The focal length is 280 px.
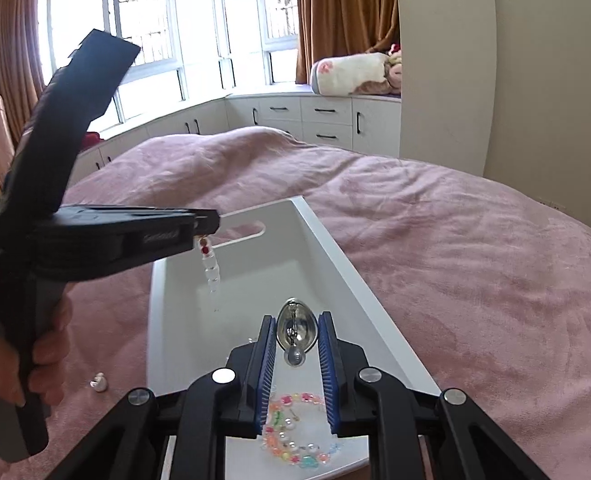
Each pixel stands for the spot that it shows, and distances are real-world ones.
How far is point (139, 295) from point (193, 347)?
0.451 ft

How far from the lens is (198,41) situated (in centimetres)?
214.7

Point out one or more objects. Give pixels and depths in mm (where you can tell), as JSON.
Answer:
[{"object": "strand", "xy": [211, 271]}, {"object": "pink bed", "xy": [480, 266], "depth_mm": 328}, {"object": "white tray", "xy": [171, 311], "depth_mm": 240}]

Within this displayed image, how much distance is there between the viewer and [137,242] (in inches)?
3.74

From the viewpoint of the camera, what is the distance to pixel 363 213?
471 mm

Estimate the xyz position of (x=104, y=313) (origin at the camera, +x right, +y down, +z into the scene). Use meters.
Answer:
(-0.269, 0.100, 0.314)

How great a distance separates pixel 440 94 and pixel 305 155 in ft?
2.19

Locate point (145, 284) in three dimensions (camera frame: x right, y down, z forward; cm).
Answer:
(-21.9, 6.3, 36.2)

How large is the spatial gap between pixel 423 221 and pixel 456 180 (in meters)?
0.21

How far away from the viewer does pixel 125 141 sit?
4.727 feet

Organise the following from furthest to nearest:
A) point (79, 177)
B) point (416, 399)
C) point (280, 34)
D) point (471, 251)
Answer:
1. point (280, 34)
2. point (79, 177)
3. point (471, 251)
4. point (416, 399)

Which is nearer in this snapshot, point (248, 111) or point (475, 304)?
point (475, 304)

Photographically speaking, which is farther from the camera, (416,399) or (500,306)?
(500,306)

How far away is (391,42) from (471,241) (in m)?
1.63

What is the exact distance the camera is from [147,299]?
1.132ft

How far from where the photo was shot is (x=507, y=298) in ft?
0.91

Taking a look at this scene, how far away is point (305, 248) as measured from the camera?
336 mm

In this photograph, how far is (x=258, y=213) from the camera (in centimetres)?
34.3
